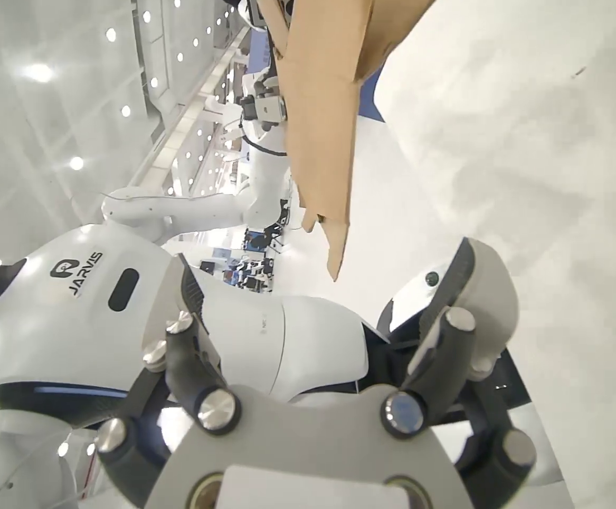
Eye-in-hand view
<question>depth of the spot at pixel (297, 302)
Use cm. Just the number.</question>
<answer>54.6</answer>
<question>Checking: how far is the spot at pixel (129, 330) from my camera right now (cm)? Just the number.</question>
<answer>34.2</answer>
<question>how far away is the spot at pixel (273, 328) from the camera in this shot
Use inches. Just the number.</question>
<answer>18.6</answer>
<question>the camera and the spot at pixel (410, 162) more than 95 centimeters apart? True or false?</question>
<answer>False.</answer>
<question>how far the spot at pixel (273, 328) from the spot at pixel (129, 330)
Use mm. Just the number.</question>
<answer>226</answer>
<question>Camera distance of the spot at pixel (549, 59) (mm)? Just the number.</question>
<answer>229</answer>
